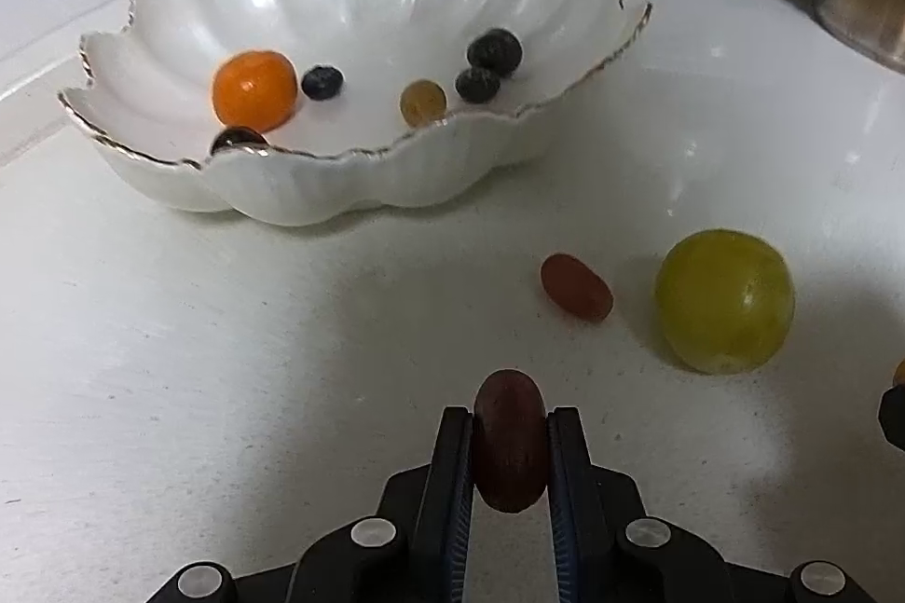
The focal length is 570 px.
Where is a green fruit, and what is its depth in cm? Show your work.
Location: (723, 300)
Opposite edges: (724, 228), (724, 374)
Size in pixels = 374 - 228 = 146 px
Physical size ≈ 4.6 cm
Distance from the camera = focal length * physical size / size in pixels = 570 * 4.6 / 146 = 18.0 cm
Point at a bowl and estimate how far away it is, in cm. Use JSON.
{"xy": [367, 177], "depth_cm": 17.7}
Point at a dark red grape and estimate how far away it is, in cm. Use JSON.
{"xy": [509, 440], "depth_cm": 11.4}
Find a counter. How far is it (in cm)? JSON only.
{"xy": [50, 391], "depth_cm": 17.0}
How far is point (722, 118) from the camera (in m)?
0.30
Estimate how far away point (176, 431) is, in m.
0.17
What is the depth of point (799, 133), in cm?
29.8
